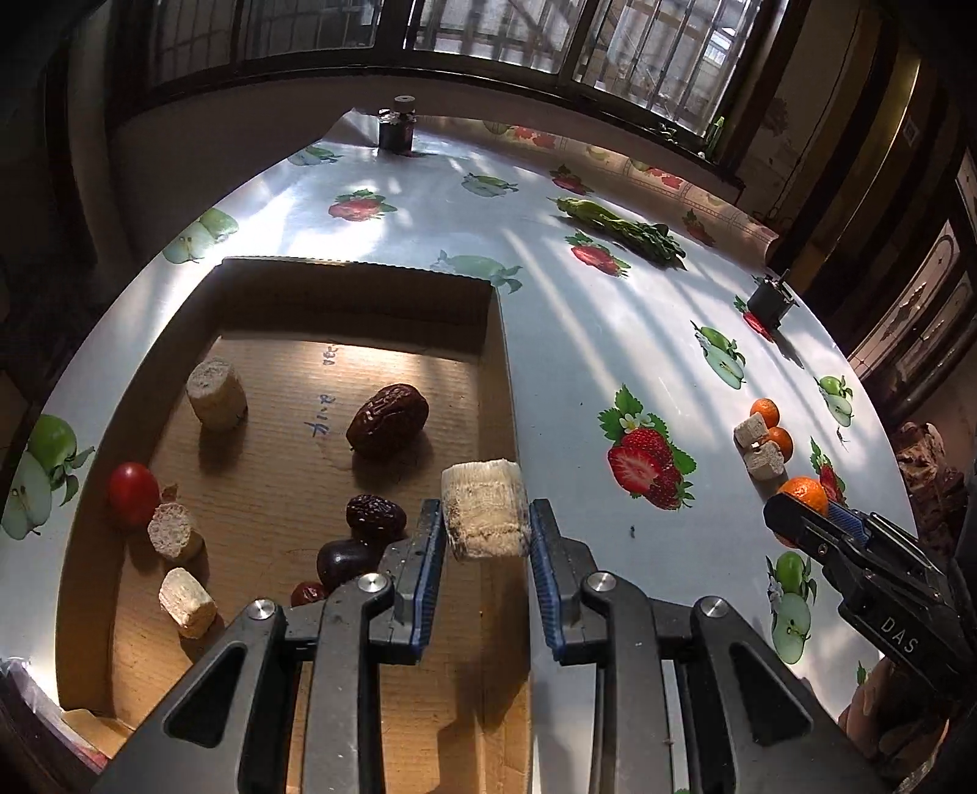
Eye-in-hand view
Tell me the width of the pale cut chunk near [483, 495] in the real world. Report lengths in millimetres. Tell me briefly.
My estimate is 26mm.
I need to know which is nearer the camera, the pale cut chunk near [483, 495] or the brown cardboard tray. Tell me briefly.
Looks like the pale cut chunk.
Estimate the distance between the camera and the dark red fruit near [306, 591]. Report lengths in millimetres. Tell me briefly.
About 128mm from the camera.
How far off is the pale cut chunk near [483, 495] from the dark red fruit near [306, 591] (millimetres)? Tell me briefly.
I'd say 87mm.
